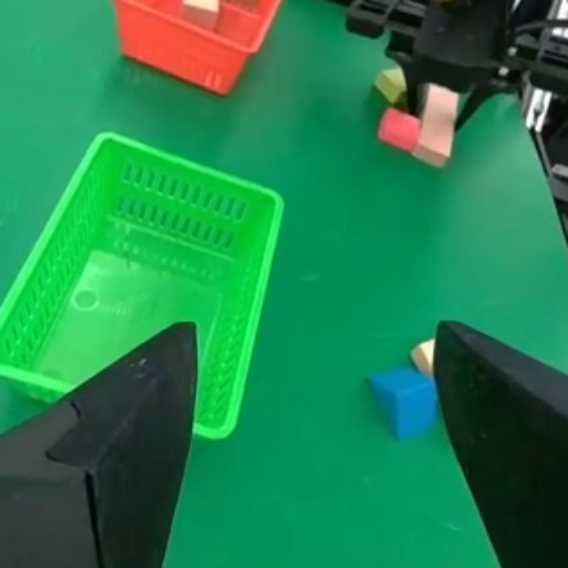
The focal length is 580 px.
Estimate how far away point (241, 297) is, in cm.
31.2
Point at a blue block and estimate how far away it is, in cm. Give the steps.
Pixel: (403, 385)
Endpoints: (397, 369), (418, 432)
Size in pixels = √((418 − 397)² + (432 − 369)²) = 66 px
Real size ≈ 3.8 cm
Distance from the camera = focal length × real size ÷ size in pixels = 580 × 3.8 ÷ 66 = 33.4 cm
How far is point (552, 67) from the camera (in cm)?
41.3
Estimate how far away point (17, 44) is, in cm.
41.9
